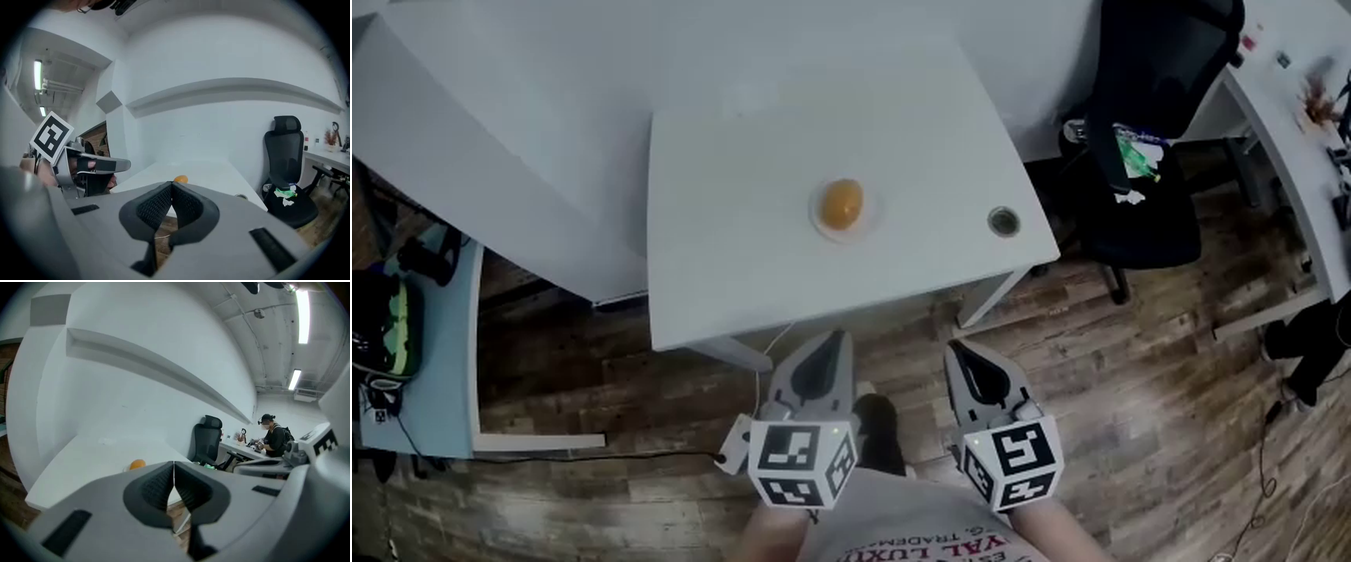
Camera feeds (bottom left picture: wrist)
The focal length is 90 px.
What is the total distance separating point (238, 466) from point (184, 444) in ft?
3.125

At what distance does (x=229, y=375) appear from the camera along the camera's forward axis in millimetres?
1171

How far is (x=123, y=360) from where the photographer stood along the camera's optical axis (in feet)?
1.771

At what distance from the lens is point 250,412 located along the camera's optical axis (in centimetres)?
242.1

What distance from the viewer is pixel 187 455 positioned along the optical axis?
1.128 meters

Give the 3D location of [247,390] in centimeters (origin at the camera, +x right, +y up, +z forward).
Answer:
(195.0, 82.9, 190.0)

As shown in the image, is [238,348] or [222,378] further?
[238,348]

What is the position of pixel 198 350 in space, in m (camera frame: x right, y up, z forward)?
(0.245, 0.739, 0.736)

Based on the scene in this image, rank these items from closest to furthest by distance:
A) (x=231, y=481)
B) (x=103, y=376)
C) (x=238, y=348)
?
(x=231, y=481), (x=103, y=376), (x=238, y=348)

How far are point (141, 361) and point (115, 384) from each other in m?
0.290

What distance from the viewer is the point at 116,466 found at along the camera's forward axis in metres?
0.356

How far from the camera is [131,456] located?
0.484 meters

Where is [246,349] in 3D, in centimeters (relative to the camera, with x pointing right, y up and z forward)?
(176.0, 178.2, 141.1)

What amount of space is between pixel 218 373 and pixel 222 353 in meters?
0.420

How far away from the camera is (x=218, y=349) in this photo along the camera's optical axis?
92.3cm

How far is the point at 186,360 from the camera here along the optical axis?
0.683 m

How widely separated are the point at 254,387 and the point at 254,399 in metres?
0.486

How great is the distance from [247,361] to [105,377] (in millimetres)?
3242

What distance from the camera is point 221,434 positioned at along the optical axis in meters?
1.566

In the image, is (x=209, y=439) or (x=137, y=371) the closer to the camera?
(x=137, y=371)

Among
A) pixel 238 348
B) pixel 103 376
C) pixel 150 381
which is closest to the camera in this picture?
pixel 103 376

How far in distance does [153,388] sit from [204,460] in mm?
816
